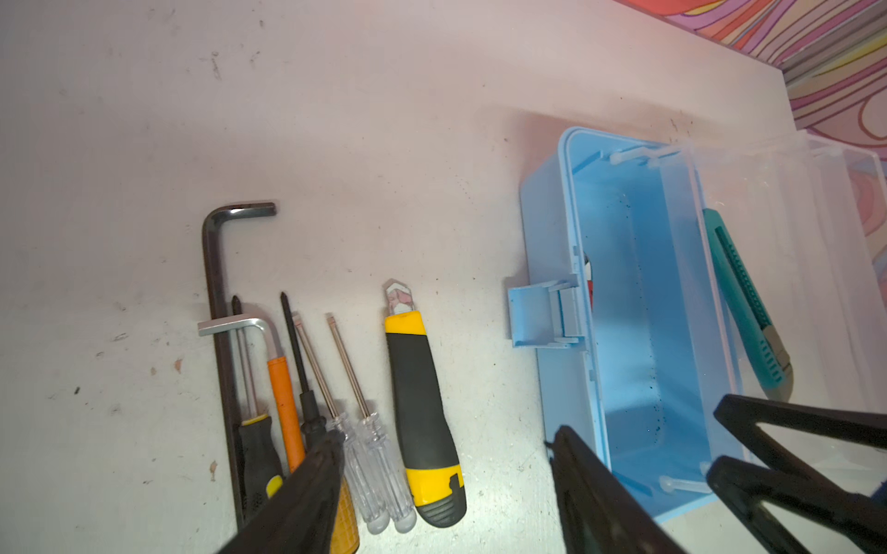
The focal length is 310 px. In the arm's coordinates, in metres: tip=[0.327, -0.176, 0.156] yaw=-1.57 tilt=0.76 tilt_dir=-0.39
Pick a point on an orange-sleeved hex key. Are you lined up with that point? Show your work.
Orange-sleeved hex key: pixel (283, 388)
Going straight down, the gripper lands at: (374, 391)
Offset right in the picture: about -0.060 m
Offset up in the picture: about 0.005 m
Picture right, in the arm's axes = (cos(yaw), sin(yaw)) = (cos(-1.57), sin(-1.57)) = (0.001, -1.000)
Picture up, in the arm's axes = (-sin(yaw), cos(yaw)) = (1.000, 0.001)
Move = offset right * picture right + offset up * picture up = -0.060 * (0.001, -1.000) + 0.005 * (1.000, 0.001) = (0.005, 0.060) m
Goal = tip + move = (0.327, -0.176) + (0.005, 0.060) = (0.332, -0.116) m
Distance to move = sqrt(0.005^2 + 0.060^2) = 0.060 m
Lined up (within 0.02 m)? 0.060 >= 0.02, so no
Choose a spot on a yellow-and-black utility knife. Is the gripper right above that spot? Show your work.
Yellow-and-black utility knife: pixel (422, 412)
Going straight down, the gripper lands at: (374, 391)
Offset right in the picture: about 0.032 m
Offset up in the picture: about -0.013 m
Picture right, in the arm's axes = (cos(yaw), sin(yaw)) = (cos(-1.57), sin(-1.57)) = (0.001, -1.000)
Picture up, in the arm's axes = (-sin(yaw), cos(yaw)) = (1.000, 0.001)
Move = offset right * picture right + offset up * picture up = 0.032 * (0.001, -1.000) + (-0.013) * (1.000, 0.001) = (-0.013, -0.032) m
Goal = tip + move = (0.327, -0.176) + (-0.013, -0.032) = (0.314, -0.208) m
Distance to move = sqrt((-0.013)^2 + (-0.032)^2) = 0.035 m
Lined up (within 0.02 m)? 0.035 >= 0.02, so no
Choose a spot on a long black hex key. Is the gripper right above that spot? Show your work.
Long black hex key: pixel (213, 287)
Going straight down, the gripper lands at: (374, 391)
Offset right in the picture: about -0.107 m
Offset up in the picture: about 0.065 m
Picture right, in the arm's axes = (cos(yaw), sin(yaw)) = (cos(-1.57), sin(-1.57)) = (0.001, -1.000)
Picture up, in the arm's axes = (-sin(yaw), cos(yaw)) = (1.000, 0.001)
Move = offset right * picture right + offset up * picture up = -0.107 * (0.001, -1.000) + 0.065 * (1.000, 0.001) = (0.065, 0.107) m
Goal = tip + move = (0.327, -0.176) + (0.065, 0.107) = (0.392, -0.069) m
Distance to move = sqrt(0.065^2 + 0.107^2) = 0.125 m
Lined up (within 0.02 m)? 0.125 >= 0.02, so no
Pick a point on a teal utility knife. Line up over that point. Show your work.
Teal utility knife: pixel (748, 306)
Going straight down, the gripper lands at: (374, 391)
Offset right in the picture: about 0.283 m
Offset up in the picture: about 0.059 m
Picture right, in the arm's axes = (cos(yaw), sin(yaw)) = (cos(-1.57), sin(-1.57)) = (0.001, -1.000)
Picture up, in the arm's axes = (-sin(yaw), cos(yaw)) = (1.000, 0.001)
Move = offset right * picture right + offset up * picture up = 0.283 * (0.001, -1.000) + 0.059 * (1.000, 0.001) = (0.059, -0.283) m
Goal = tip + move = (0.327, -0.176) + (0.059, -0.283) = (0.386, -0.459) m
Distance to move = sqrt(0.059^2 + (-0.283)^2) = 0.289 m
Lined up before moving (within 0.02 m)? 0.289 >= 0.02, so no
